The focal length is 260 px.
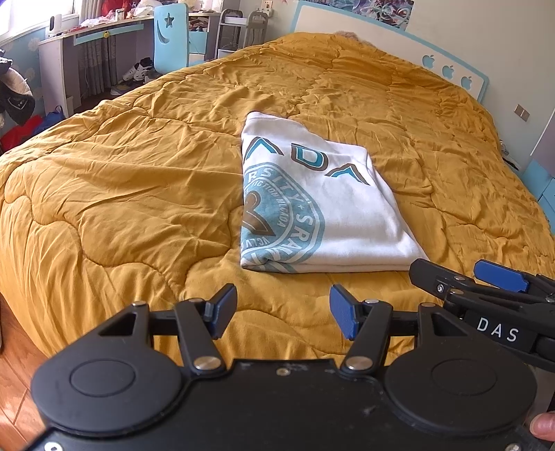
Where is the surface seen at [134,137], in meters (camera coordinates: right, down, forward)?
(-0.265, -0.156, 0.383)

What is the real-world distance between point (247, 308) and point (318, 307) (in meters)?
0.064

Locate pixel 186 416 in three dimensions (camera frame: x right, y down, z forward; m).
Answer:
(-0.021, 0.041, 0.041)

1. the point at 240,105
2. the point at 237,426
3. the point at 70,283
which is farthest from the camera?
the point at 240,105

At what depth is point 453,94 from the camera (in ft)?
4.166

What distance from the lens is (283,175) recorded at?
13.66 inches

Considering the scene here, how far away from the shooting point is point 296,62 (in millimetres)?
1126

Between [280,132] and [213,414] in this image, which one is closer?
[213,414]

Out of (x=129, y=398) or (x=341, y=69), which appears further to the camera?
(x=341, y=69)

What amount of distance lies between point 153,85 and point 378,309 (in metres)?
0.684

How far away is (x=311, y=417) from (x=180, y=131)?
47.5cm

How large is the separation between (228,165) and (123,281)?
0.256 metres

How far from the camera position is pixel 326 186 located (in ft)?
1.202

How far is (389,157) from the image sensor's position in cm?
52.4

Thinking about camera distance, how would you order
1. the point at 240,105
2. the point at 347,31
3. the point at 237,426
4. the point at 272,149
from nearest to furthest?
1. the point at 237,426
2. the point at 272,149
3. the point at 240,105
4. the point at 347,31

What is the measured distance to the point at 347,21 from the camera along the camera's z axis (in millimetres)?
1383

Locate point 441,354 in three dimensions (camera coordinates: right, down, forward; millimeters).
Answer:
(44, 36, 56)

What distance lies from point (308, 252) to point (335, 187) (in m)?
0.137

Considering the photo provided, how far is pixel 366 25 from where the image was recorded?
136.7 cm

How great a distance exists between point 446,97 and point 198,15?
173.7cm

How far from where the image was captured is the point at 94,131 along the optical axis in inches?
14.40

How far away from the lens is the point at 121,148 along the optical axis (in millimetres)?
345

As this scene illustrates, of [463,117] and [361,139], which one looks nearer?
[361,139]
